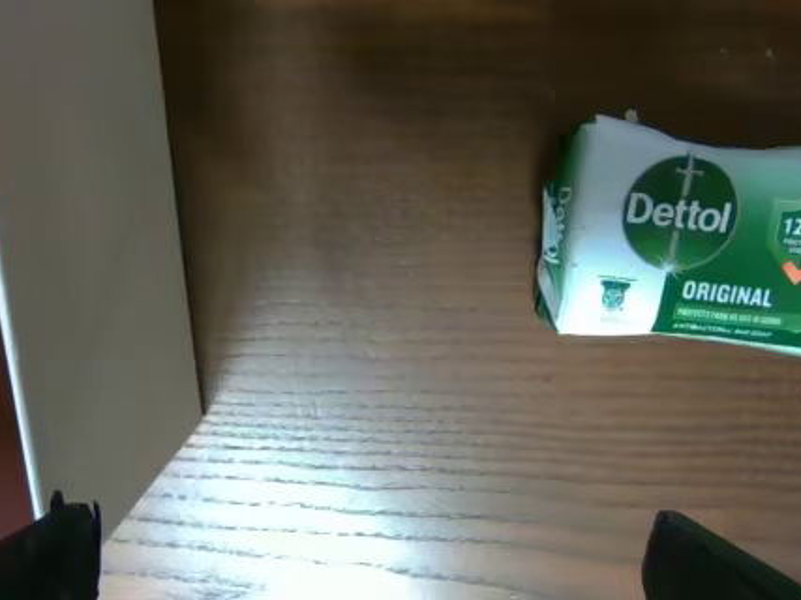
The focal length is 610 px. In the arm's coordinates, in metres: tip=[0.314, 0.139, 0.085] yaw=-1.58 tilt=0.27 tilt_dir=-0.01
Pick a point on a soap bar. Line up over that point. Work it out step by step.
Soap bar: at (723, 257)
Spot straight below the gripper: (370, 398)
Offset right in the picture ≈ 0.089 m
Offset up in the picture ≈ 0.045 m
Picture right, in the arm's axes = (cos(yaw), sin(yaw)) = (cos(-1.58), sin(-1.58)) = (-0.009, -1.000)
Picture up, in the arm's axes = (-sin(yaw), cos(yaw)) = (1.000, -0.009)
Move = offset right × picture right + offset up × picture up = 0.089 × (-0.009, -1.000) + 0.045 × (1.000, -0.009) = (0.044, -0.089) m
New position = tip + move = (0.314, 0.139) + (0.044, -0.089) = (0.358, 0.050) m
Distance to move = √(0.044² + (-0.089)²) = 0.099 m
Already lined up (within 0.02 m)? 0.099 ≥ 0.02, so no
